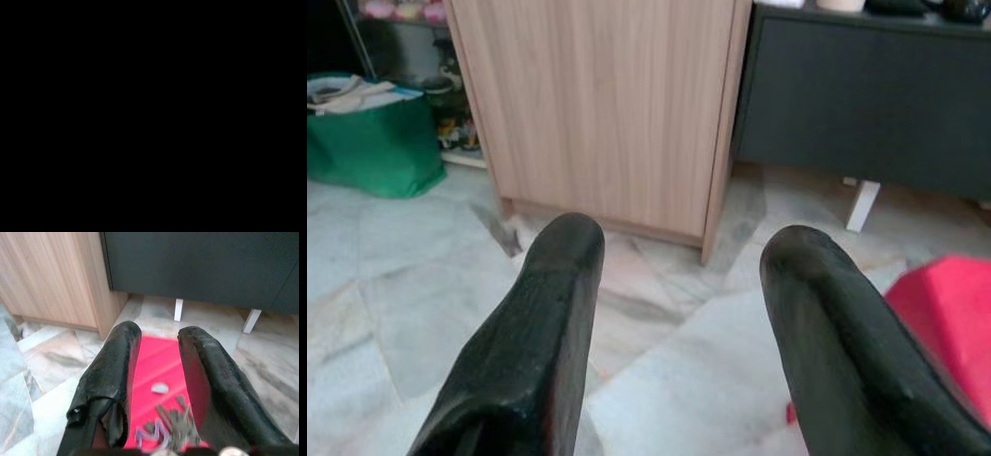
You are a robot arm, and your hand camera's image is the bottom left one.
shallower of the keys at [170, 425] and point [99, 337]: the keys at [170, 425]
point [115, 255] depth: 840 millimetres
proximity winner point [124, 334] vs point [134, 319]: point [124, 334]
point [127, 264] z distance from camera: 856 millimetres
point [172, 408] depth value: 303 millimetres
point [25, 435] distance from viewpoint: 704 millimetres
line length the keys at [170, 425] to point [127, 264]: 764 millimetres
